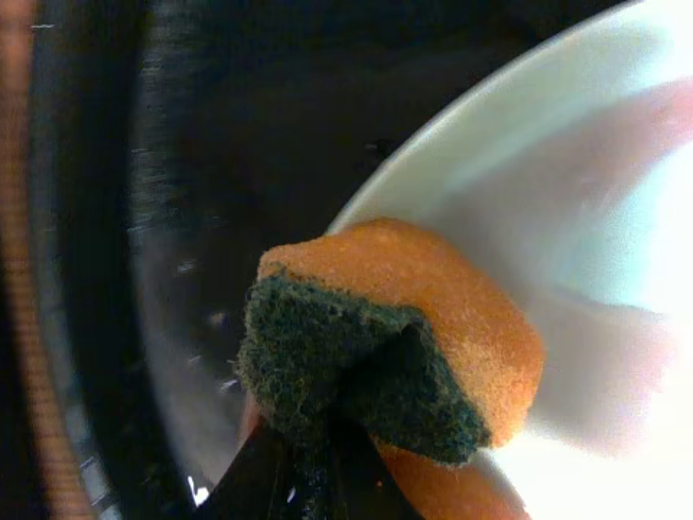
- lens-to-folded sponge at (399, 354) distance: 89mm
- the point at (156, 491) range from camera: 115mm
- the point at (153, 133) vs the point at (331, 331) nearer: the point at (331, 331)
